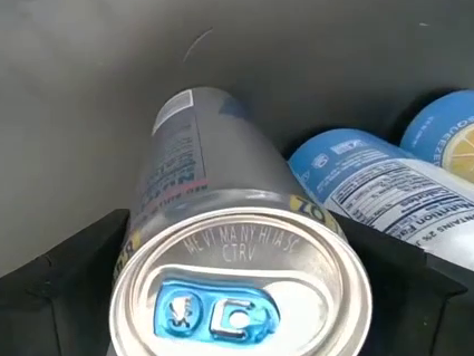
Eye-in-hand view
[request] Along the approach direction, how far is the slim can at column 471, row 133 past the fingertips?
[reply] 52 millimeters.
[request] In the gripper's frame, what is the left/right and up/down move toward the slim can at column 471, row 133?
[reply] 112 millimeters right and 15 millimeters up.
